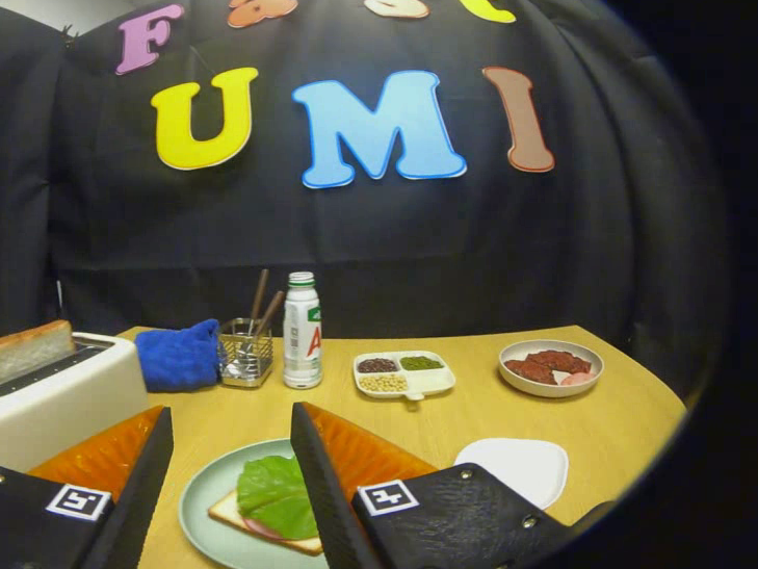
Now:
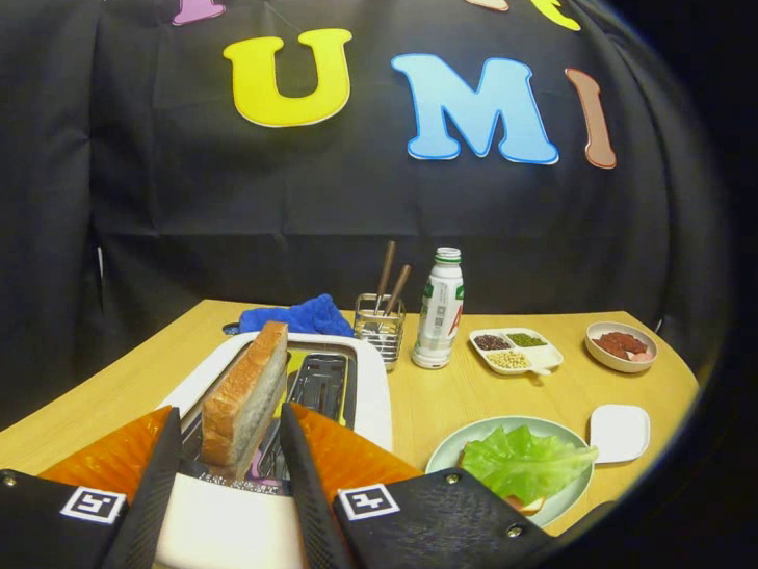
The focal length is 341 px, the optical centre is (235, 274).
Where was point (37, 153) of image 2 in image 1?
[2, 196]
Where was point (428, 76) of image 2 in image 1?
[327, 103]
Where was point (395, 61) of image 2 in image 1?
[296, 93]
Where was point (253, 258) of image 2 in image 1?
[172, 288]
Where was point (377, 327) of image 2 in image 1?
[250, 348]
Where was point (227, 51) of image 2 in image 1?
[154, 99]
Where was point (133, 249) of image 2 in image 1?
[81, 282]
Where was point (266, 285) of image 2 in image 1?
[180, 313]
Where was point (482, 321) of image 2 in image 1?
[384, 345]
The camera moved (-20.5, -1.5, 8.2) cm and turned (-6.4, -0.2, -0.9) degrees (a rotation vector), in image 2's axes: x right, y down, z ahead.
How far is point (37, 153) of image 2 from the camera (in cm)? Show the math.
Match in image 1: (2, 196)
Lens distortion: too large to triangulate
Estimated depth ≈ 79.7 cm
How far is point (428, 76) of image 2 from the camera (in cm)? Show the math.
Match in image 1: (327, 103)
Lens distortion: too large to triangulate
Estimated depth ≈ 53.8 cm
